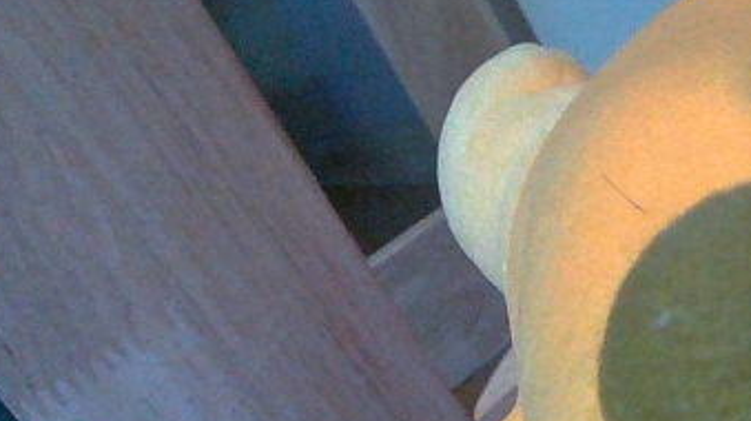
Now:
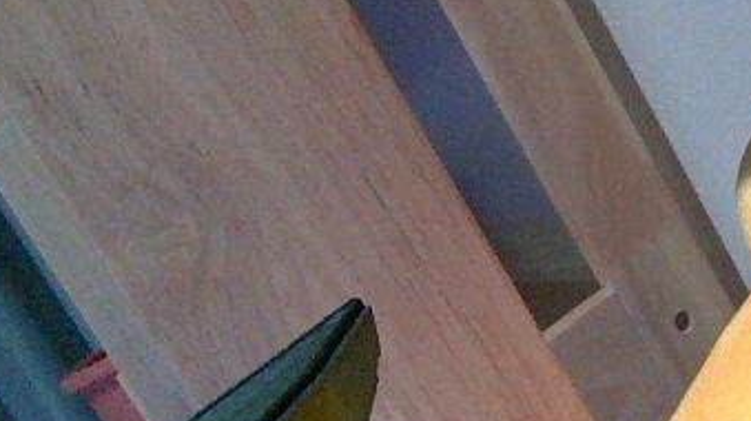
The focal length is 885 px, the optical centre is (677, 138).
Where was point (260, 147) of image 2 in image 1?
[1, 25]
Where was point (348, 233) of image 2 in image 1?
[118, 125]
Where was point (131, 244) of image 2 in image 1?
out of view
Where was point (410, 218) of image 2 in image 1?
[193, 109]
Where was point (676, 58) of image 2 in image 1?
out of view
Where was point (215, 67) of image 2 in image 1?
out of view
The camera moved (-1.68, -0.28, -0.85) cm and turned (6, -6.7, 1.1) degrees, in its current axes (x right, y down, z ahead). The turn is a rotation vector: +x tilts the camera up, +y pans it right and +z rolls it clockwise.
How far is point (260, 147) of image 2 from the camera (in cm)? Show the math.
In image 1: (1, 25)
Lens distortion: too large to triangulate
Depth by eye ≈ 17.8 cm
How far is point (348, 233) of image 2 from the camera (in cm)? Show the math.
In image 1: (118, 125)
Lens distortion: too large to triangulate
Depth by eye ≈ 18.5 cm
